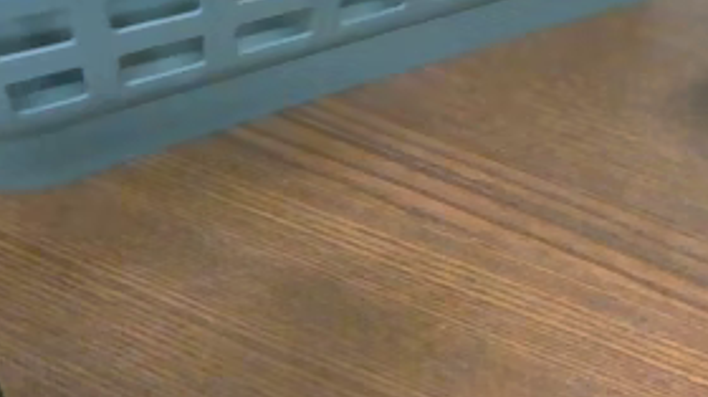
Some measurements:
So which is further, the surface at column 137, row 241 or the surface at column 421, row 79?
The surface at column 421, row 79, I'd say.
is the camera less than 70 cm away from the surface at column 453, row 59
yep
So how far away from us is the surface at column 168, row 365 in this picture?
The surface at column 168, row 365 sits about 25.0 cm away.
